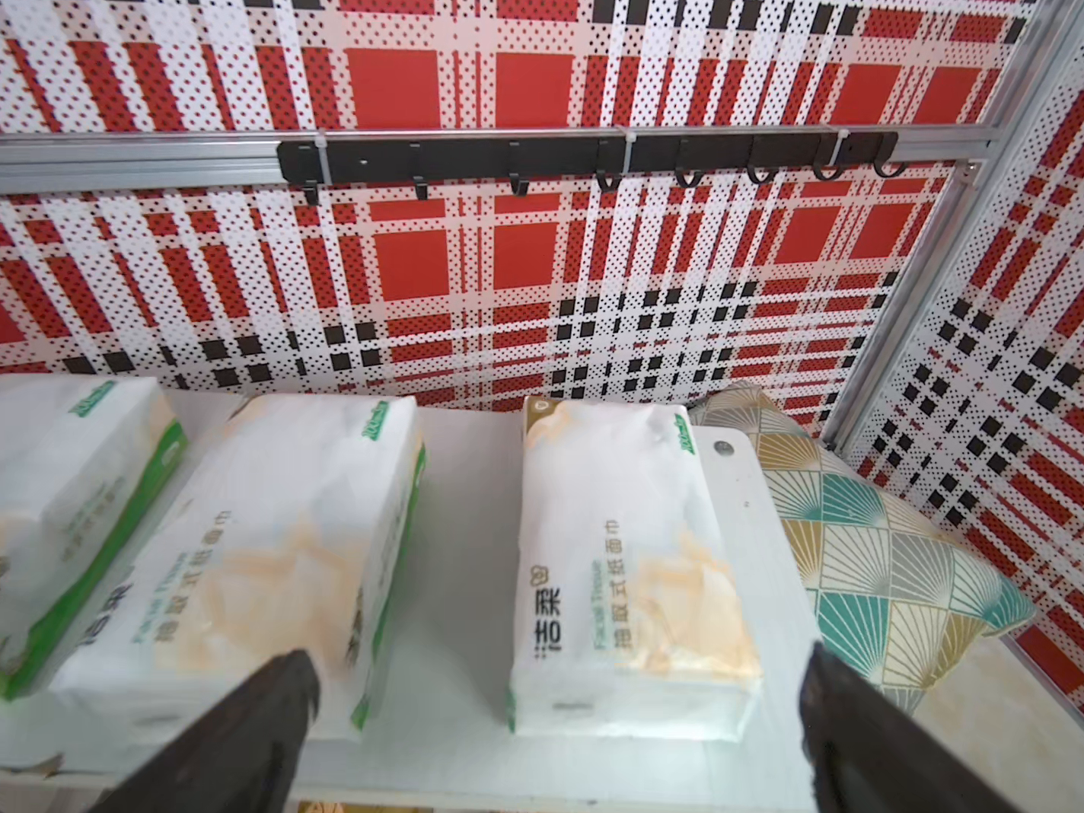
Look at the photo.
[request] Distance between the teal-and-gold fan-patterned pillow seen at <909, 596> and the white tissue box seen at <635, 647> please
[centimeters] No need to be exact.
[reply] 45 cm
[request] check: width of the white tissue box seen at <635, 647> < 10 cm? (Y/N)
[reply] Y
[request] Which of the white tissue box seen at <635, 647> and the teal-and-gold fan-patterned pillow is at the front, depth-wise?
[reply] the white tissue box
